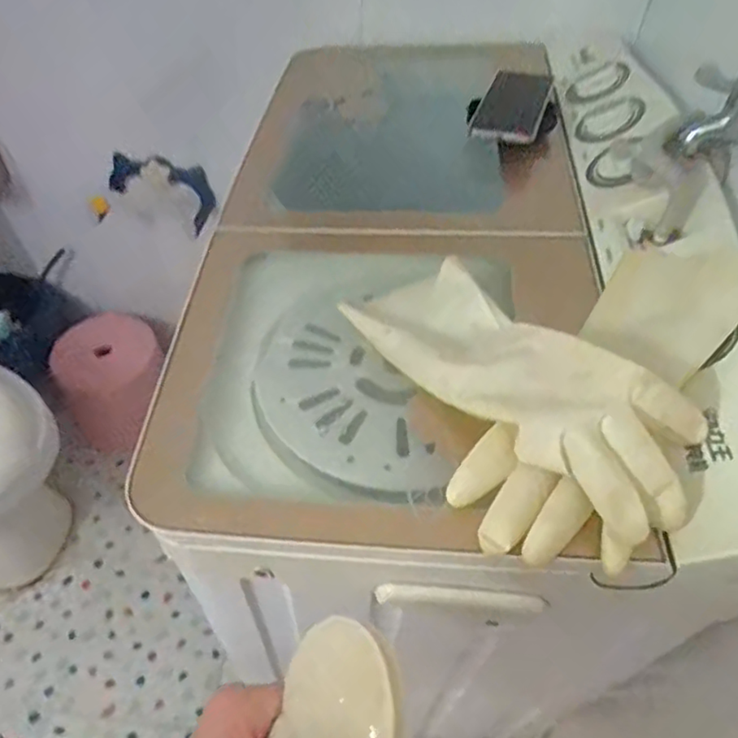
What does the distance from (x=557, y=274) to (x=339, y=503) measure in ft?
1.563

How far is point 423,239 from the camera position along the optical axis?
0.615 meters

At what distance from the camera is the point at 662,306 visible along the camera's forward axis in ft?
1.647

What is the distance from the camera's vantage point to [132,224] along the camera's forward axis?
1393 mm

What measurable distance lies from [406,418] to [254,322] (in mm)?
193

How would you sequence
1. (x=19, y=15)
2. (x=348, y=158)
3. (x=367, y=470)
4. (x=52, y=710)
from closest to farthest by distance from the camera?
(x=367, y=470)
(x=19, y=15)
(x=348, y=158)
(x=52, y=710)

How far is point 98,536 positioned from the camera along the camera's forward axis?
4.495 feet

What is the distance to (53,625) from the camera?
1.235 m

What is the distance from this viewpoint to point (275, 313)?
599 mm

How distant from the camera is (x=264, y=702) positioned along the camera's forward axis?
313mm

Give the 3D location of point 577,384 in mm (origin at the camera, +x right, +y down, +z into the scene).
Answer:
(149, 11, 430)

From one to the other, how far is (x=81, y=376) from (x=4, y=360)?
0.936 ft

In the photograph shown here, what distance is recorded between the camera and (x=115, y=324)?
58.44 inches

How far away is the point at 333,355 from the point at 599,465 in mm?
252

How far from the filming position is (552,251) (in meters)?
0.760

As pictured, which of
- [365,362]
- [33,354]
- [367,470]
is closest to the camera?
[367,470]

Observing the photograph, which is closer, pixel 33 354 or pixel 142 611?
pixel 142 611

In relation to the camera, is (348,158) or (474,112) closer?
(474,112)

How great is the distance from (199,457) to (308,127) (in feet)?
1.684

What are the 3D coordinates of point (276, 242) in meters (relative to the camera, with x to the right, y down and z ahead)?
(-0.099, -0.135, 0.643)

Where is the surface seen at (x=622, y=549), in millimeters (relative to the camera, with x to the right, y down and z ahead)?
(169, 120, 400)

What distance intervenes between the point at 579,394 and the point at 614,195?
0.326 m

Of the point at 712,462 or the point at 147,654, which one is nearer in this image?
the point at 712,462
